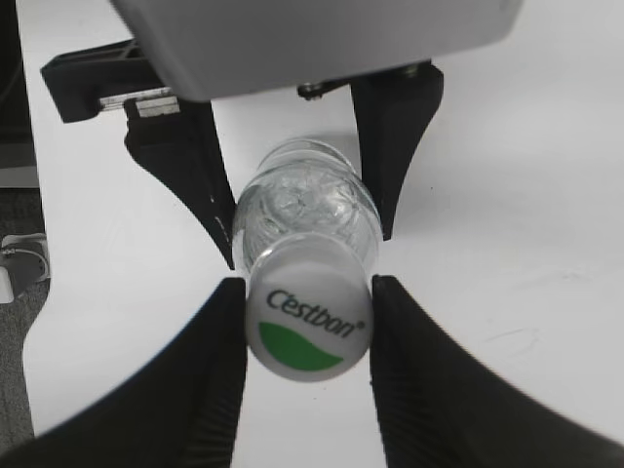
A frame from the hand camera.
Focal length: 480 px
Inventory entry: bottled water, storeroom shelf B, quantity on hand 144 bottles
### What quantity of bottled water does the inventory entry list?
144 bottles

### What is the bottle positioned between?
The black gripper fingers

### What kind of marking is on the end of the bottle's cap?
A brand name and a green shape

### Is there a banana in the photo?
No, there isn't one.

